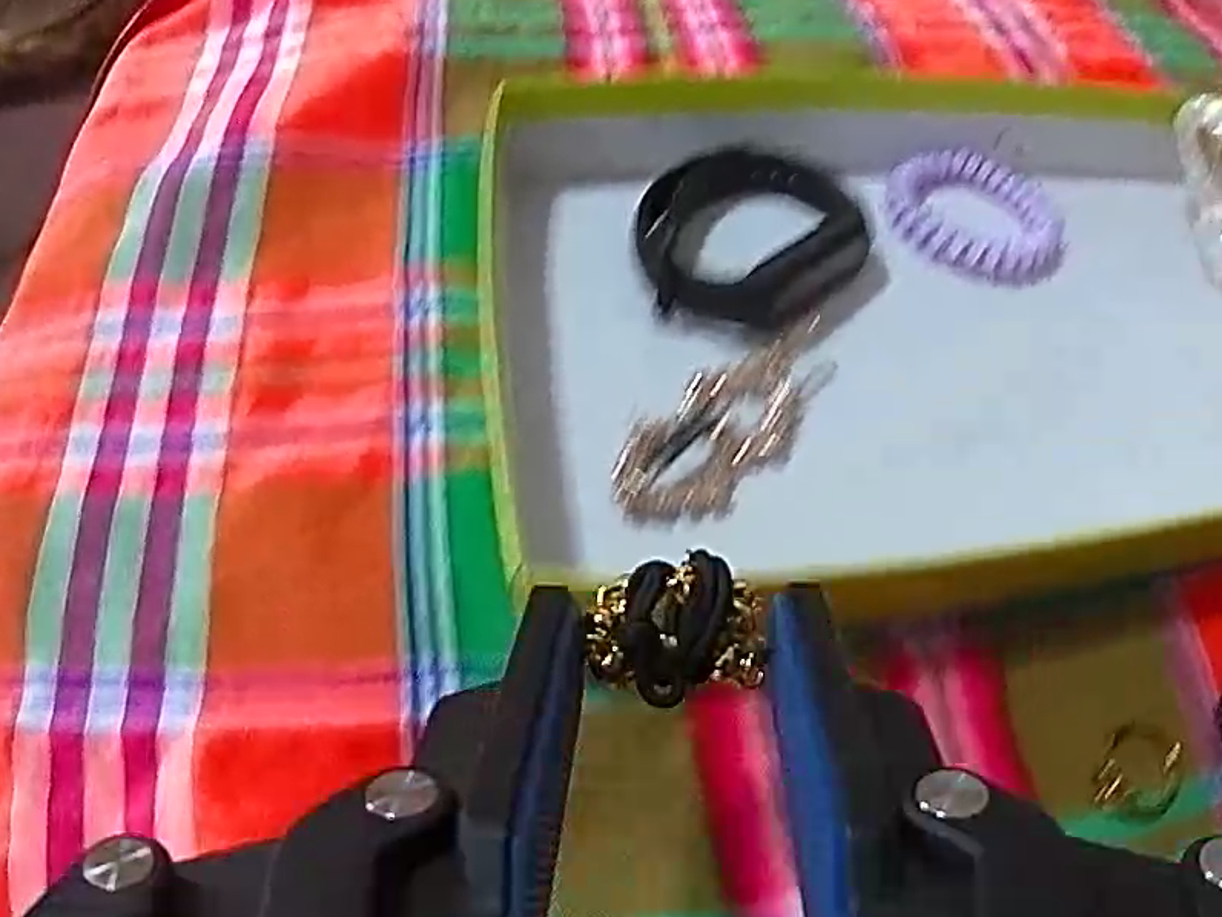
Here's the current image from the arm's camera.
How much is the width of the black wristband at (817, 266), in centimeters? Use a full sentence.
In reality, the black wristband at (817, 266) is 6.0 cm wide.
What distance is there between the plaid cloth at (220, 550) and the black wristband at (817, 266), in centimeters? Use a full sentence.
The estimated distance from the black wristband at (817, 266) to the plaid cloth at (220, 550) is 15.3 cm.
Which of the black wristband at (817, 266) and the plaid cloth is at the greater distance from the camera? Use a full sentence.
For the black wristband at (817, 266) versus the plaid cloth, the deeper object is the black wristband.
